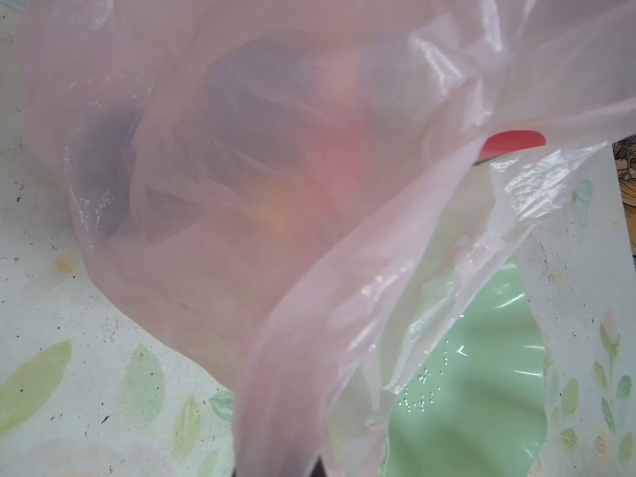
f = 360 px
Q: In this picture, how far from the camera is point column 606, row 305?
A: Close to 61.2 cm.
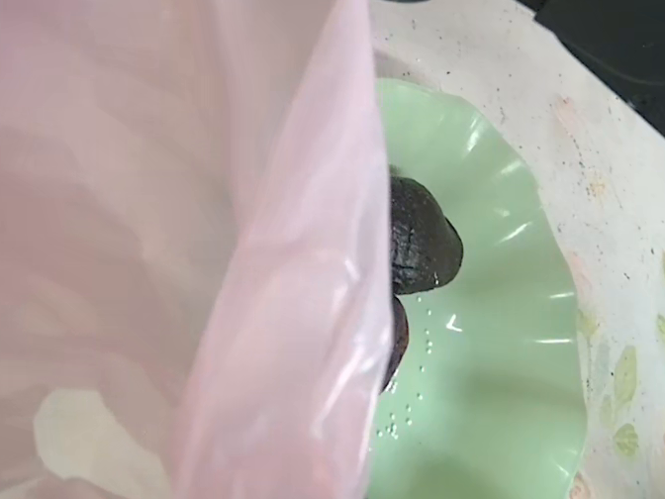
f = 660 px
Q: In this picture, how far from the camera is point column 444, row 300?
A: Close to 40.1 cm.
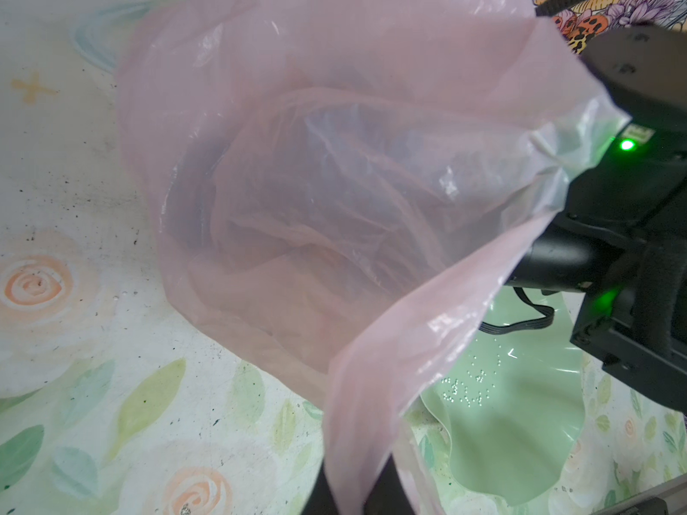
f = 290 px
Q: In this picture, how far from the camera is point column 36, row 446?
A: Close to 19.5 cm.
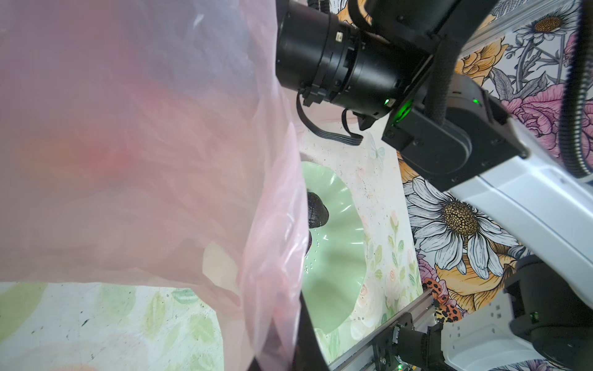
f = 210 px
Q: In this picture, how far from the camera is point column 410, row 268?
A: Close to 64.3 cm.
